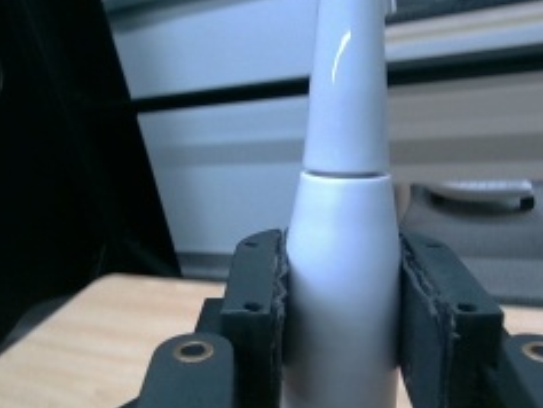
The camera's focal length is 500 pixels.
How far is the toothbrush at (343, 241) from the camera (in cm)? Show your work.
Real size ≈ 2.1 cm
Opposite edges: (288, 239), (398, 243)
Apparent size = √((398 − 288)² + (243 − 239)²) = 110 px
Distance from the camera = focal length × real size / apparent size = 500 × 2.1 / 110 = 9.5 cm
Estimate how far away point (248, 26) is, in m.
1.357
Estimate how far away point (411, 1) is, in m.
1.823
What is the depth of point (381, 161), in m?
0.091
